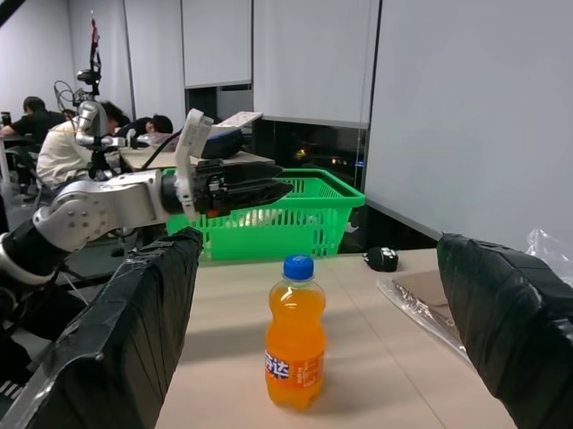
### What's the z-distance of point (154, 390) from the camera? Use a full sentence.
The camera is separated from point (154, 390) by 68 millimeters.

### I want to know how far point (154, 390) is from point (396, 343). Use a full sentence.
Point (396, 343) lies at a distance from point (154, 390) of about 425 millimeters.

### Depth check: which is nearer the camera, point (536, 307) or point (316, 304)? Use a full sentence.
Between point (316, 304) and point (536, 307), the nearer to the camera turns out to be point (536, 307).

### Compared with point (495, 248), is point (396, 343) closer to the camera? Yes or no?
No

